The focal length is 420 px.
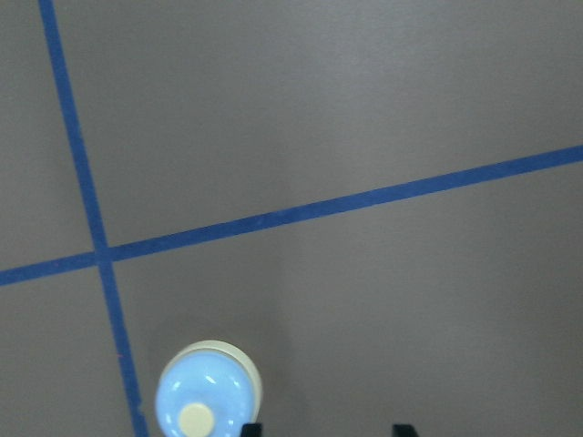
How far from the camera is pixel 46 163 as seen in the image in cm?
27.8

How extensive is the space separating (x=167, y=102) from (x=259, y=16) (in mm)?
81

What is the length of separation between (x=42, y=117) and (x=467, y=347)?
1.032ft

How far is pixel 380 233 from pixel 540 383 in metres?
0.139

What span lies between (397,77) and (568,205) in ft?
0.442

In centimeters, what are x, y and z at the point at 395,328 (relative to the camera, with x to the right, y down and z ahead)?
(6.7, 7.1, 26.9)

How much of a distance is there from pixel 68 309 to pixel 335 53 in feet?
0.797

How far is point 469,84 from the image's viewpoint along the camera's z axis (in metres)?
0.266

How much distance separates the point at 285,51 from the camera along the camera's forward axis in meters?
0.271

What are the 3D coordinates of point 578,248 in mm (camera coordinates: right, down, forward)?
(181, 20, 264)

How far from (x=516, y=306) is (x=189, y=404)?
0.682 ft

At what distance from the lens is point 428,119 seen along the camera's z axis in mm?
267

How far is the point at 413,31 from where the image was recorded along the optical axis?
268 millimetres

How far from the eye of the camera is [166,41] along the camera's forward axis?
10.80 inches

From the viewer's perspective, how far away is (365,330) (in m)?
0.269

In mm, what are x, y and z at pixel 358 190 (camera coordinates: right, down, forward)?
(43, -17, 269)

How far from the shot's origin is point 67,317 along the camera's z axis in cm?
27.8

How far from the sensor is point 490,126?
0.266 meters
